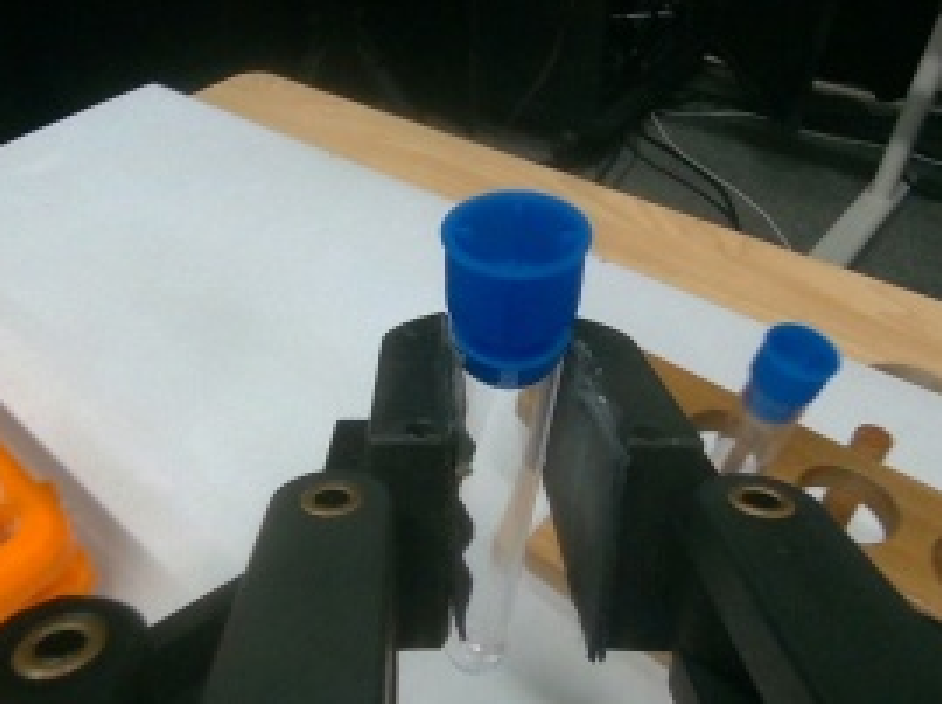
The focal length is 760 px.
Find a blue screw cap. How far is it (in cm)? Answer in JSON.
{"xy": [796, 366], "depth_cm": 16.1}
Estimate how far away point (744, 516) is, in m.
0.067
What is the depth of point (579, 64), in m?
1.552
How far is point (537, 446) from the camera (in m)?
0.087
